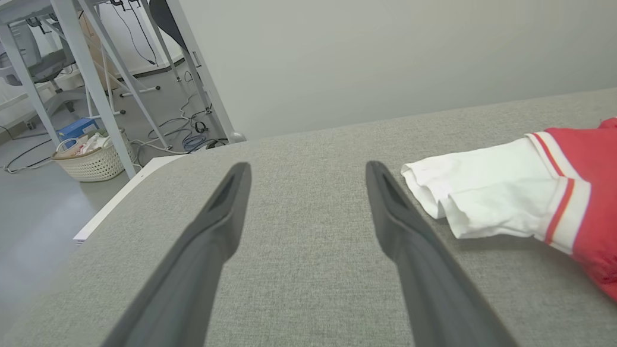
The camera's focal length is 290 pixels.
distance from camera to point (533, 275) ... 17.5 cm
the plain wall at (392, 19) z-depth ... 48.9 cm
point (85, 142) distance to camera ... 128.9 cm
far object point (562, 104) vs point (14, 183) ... point (14, 183)
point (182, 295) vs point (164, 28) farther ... point (164, 28)
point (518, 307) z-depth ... 16.5 cm
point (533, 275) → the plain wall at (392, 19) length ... 45.4 cm
